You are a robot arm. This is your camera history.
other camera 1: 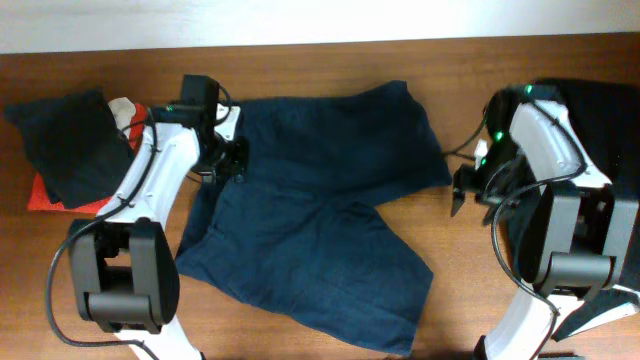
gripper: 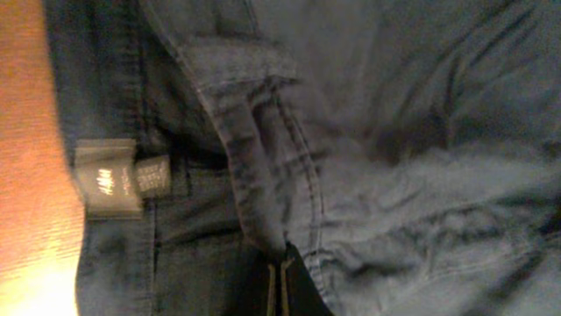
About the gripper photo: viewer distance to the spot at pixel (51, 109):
14 cm.
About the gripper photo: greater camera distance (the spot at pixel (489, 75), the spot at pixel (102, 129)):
The spot at pixel (489, 75).
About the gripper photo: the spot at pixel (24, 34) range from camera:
13 cm.
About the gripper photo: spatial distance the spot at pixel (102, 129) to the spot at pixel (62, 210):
5 cm.
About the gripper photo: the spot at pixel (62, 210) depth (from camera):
15 cm.
